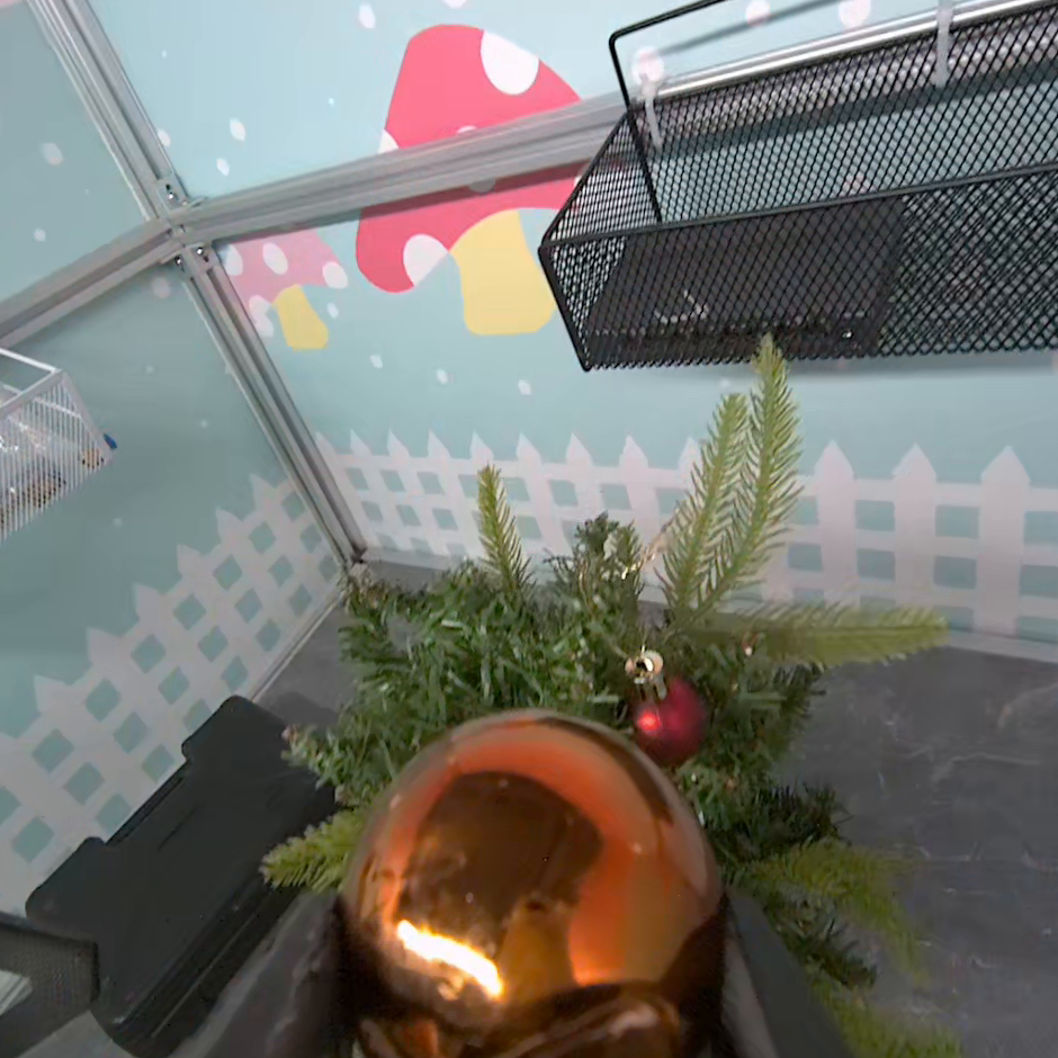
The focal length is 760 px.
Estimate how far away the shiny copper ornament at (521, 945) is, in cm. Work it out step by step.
Real span ≈ 4.1 cm
Edge pixels: (350, 964), (720, 923)
Apparent span = √((720 - 350)² + (964 - 923)²) = 372 px
Depth = focal length × real span / apparent span = 760 × 4.1 / 372 = 8.4 cm
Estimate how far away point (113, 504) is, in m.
0.781
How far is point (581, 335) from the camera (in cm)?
44.9
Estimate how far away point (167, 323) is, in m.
0.818
